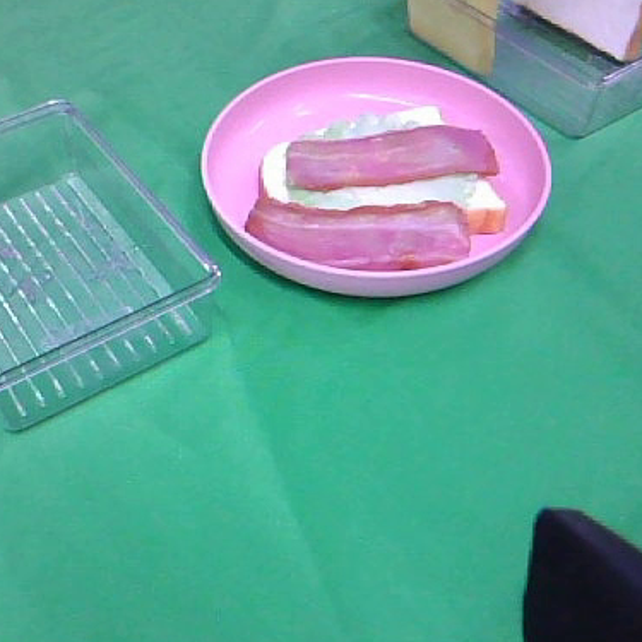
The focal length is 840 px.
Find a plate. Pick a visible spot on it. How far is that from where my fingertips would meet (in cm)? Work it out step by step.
Where the fingertips would meet: at (246, 573), depth ≈ 12.1 cm
Plate: at (302, 98), depth ≈ 57.7 cm
Forward = object depth - fingertip depth = 57.7 - 12.1 = 45.6 cm
Right of the fingertips ≈ 3.8 cm
Down from the fingertips ≈ -20.4 cm
Total distance = sqrt(forward^2 + right^2 + down^2) = sqrt(45.6^2 + 3.8^2 + (-20.4)^2) = 50.1 cm
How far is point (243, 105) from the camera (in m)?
0.56
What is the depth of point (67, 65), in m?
0.64
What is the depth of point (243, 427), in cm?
42.8
